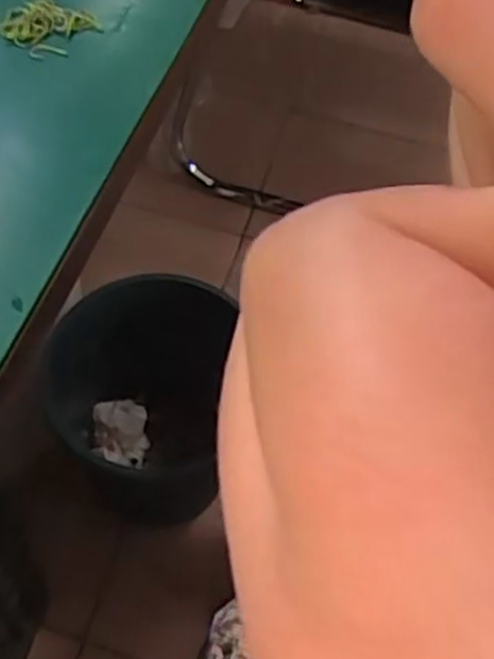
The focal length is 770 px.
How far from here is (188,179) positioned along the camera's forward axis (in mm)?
1158

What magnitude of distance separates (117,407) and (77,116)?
608 mm

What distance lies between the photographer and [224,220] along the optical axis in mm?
1159

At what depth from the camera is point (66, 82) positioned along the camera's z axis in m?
0.364

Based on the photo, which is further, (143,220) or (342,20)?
(342,20)

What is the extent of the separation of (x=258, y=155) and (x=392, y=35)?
292 mm

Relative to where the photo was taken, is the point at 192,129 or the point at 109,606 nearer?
the point at 109,606

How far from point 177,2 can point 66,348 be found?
0.585 m

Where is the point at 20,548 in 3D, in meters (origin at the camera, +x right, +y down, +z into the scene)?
(-0.207, 0.199, 0.711)

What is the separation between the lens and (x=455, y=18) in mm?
85

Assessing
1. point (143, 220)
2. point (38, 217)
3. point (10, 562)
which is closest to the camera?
point (38, 217)

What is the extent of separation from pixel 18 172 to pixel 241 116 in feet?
3.177

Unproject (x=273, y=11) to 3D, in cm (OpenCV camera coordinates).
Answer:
(4.6, -54.9, 128.7)

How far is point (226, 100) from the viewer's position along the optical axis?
4.088ft

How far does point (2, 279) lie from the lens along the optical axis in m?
0.304

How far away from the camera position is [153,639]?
34.50 inches

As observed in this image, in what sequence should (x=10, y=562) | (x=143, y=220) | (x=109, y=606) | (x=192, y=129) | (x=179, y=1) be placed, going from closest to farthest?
(x=179, y=1) → (x=10, y=562) → (x=109, y=606) → (x=143, y=220) → (x=192, y=129)

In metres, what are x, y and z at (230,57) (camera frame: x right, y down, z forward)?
(-0.028, -0.454, 1.248)

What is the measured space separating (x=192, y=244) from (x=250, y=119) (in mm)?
264

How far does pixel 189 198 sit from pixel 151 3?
0.754 metres

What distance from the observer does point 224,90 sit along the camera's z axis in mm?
1245

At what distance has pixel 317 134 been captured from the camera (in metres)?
1.261
